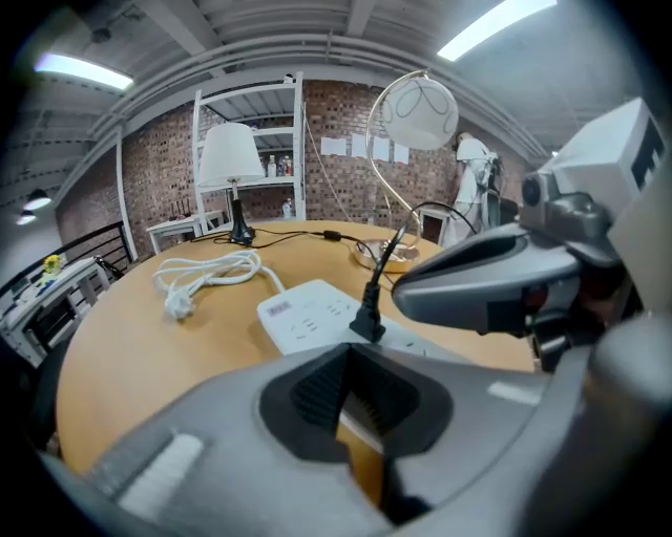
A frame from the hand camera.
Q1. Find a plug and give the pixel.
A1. (369, 321)

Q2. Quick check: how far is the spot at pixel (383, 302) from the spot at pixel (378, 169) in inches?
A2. 75.4

